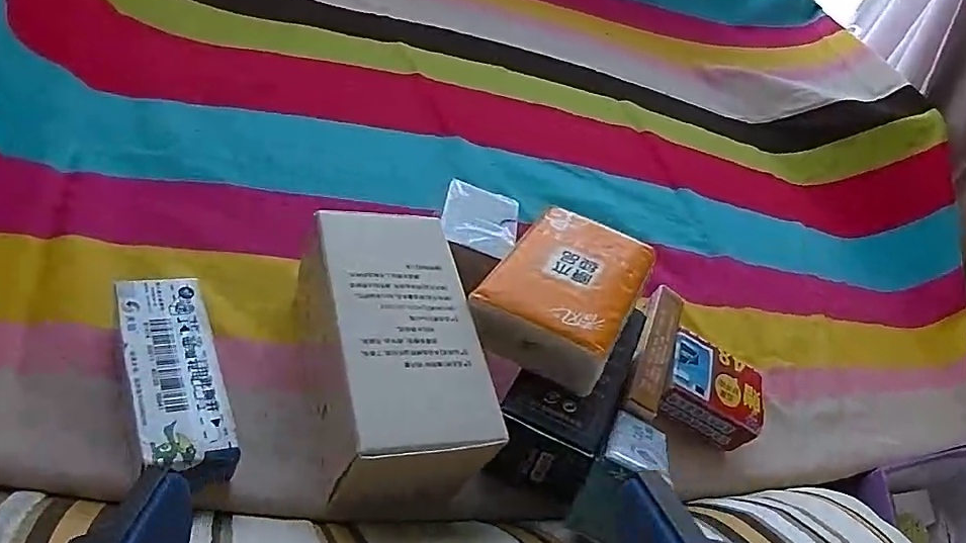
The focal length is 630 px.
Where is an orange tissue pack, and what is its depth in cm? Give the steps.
Pixel: (556, 308)
Edges: (497, 264), (621, 326)
Span in pixels = √((621 - 497)² + (326 - 264)²) = 139 px
True span ≈ 4.9 cm
Depth = focal length · true span / span in pixels = 630 · 4.9 / 139 = 22.2 cm
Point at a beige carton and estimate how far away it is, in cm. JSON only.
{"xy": [402, 364], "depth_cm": 19.0}
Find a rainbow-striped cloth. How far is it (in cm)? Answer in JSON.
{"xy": [412, 61], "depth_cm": 39.9}
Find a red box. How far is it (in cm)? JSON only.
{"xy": [708, 394], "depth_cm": 25.6}
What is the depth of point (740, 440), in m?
0.261
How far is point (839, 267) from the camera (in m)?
0.442
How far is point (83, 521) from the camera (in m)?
0.165
